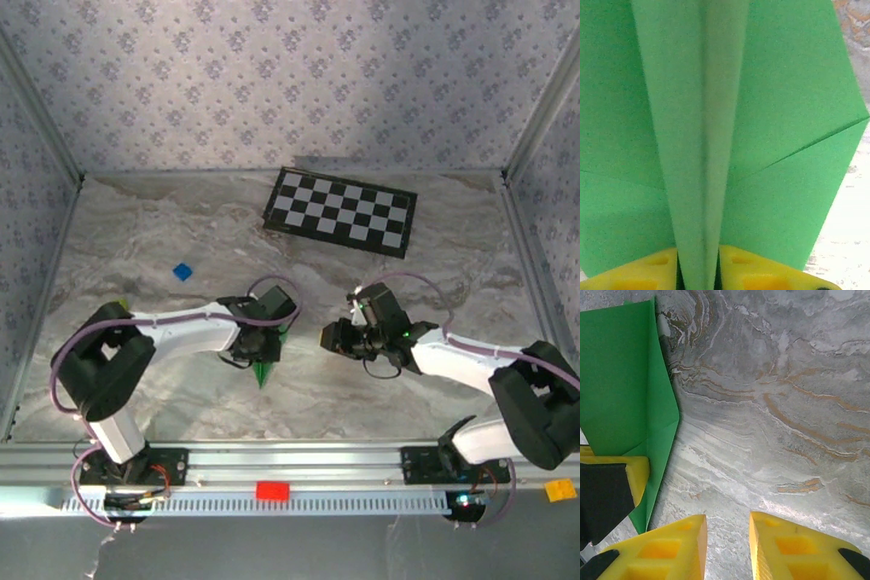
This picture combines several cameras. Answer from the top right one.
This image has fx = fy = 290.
Right or left: which way to slide the gripper toward the pointed paper plane at (589, 110)? My answer: left.
Forward distance along the tool axis, fingertips to the pointed paper plane at (589, 110)? In mm, please. 8 mm forward.
